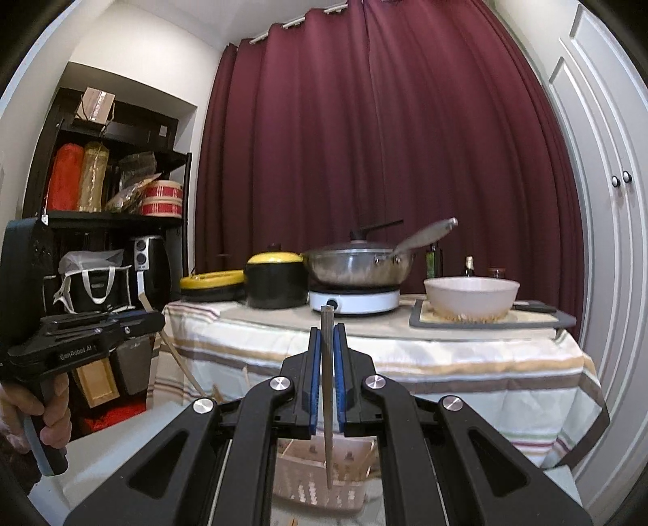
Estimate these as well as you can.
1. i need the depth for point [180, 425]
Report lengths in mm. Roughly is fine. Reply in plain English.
The camera is 50 millimetres from point [180, 425].
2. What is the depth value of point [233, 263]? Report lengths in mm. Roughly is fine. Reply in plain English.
Around 1212 millimetres.
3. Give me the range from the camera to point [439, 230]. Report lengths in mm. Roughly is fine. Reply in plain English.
Approximately 370 millimetres.
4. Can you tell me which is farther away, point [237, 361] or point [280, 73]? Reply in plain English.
Point [280, 73] lies farther out.
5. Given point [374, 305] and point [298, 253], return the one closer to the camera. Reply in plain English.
Point [374, 305] is closer.
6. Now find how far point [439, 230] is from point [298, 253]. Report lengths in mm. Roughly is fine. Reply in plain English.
The distance is about 820 millimetres.
